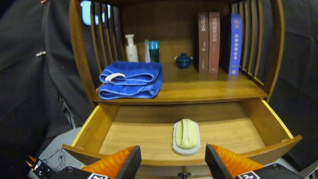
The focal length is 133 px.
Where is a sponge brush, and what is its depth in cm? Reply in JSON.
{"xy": [186, 137], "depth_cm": 31.5}
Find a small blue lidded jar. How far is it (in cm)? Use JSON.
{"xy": [184, 60], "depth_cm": 50.0}
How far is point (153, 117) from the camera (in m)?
0.417
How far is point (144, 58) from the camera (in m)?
0.603
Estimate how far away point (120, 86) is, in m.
0.335
